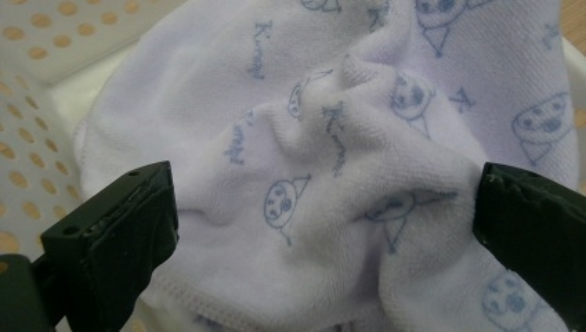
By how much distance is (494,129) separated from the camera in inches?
3.80

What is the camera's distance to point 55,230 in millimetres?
57

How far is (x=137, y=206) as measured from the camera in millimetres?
71

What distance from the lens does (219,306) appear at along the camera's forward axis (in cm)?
9.3

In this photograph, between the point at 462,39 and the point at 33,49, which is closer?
the point at 462,39

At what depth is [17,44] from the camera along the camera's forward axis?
158 millimetres

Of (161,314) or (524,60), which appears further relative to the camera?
(161,314)

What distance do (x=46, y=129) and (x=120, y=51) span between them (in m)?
0.066

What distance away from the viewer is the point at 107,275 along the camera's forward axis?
0.060 m

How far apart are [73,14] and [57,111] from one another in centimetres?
5.8

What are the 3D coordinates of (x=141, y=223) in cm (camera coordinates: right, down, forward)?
(-3.6, 1.4, 7.2)

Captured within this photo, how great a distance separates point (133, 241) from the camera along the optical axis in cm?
6.9

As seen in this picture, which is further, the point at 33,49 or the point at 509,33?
the point at 33,49

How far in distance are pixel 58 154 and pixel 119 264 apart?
13.3cm

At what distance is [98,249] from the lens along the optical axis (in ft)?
0.190

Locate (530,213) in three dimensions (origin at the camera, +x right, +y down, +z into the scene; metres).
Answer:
(0.056, 0.011, 0.069)

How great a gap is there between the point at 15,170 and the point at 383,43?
152 millimetres
